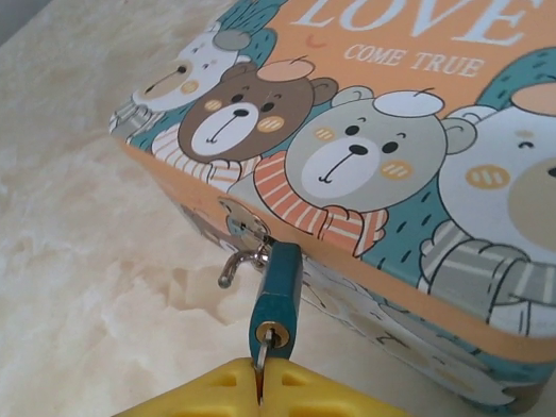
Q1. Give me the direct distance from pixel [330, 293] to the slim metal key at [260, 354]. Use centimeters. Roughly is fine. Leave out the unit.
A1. 5

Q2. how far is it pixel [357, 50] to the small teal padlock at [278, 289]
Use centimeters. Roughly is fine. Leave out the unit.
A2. 9

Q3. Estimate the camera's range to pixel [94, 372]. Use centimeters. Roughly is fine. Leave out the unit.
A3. 19

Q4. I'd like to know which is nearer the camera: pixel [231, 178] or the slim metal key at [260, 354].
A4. slim metal key at [260, 354]

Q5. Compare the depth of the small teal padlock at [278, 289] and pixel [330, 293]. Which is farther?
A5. pixel [330, 293]

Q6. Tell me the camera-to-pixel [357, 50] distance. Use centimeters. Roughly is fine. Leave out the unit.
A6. 15

